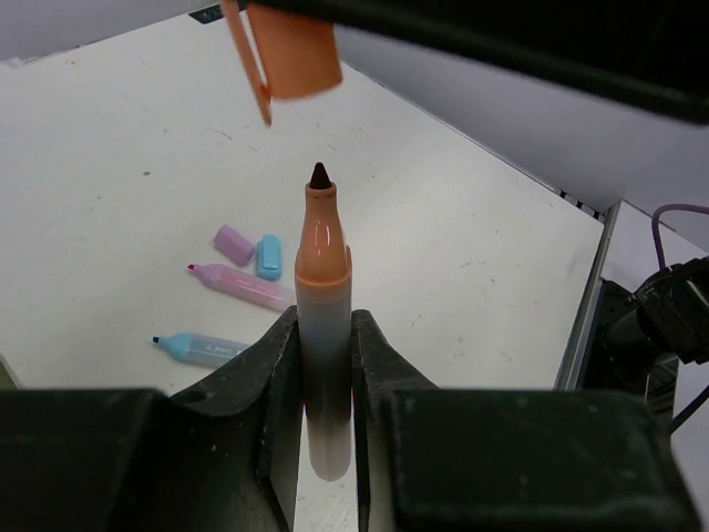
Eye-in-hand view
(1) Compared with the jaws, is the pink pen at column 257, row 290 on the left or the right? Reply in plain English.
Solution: Looks like left.
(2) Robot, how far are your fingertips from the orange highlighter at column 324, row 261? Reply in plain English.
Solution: Distance is 52 mm.
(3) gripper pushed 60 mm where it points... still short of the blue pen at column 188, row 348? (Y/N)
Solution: Y
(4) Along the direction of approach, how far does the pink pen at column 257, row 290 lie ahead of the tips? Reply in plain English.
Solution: Approximately 161 mm.
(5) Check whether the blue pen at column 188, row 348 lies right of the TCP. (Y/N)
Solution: N
